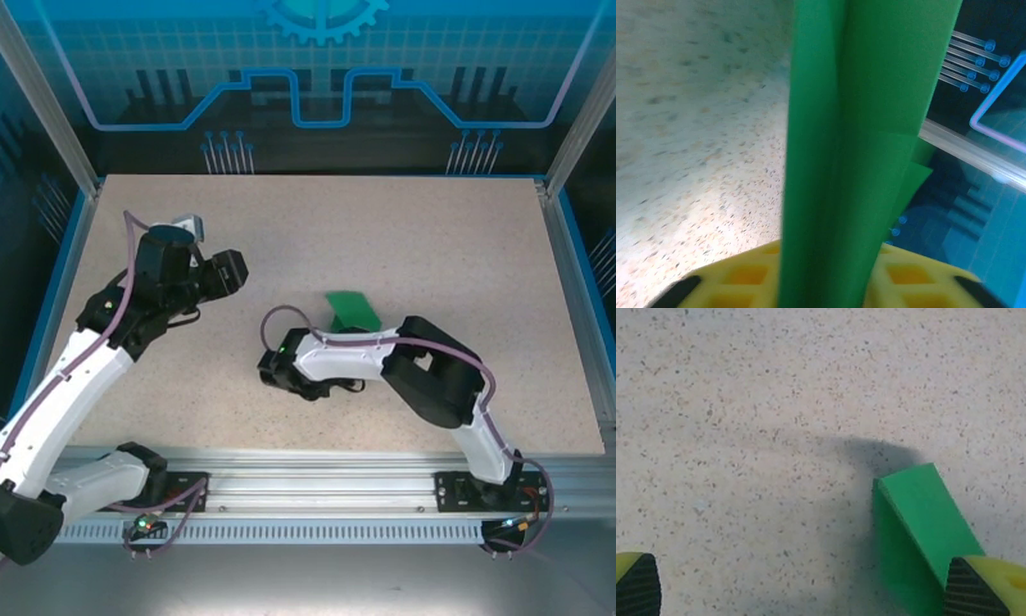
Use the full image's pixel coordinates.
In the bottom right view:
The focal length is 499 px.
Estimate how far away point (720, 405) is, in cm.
38.1
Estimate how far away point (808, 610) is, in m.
0.359
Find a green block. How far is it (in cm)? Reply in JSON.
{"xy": [919, 529], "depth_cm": 36.4}
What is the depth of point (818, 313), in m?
0.453
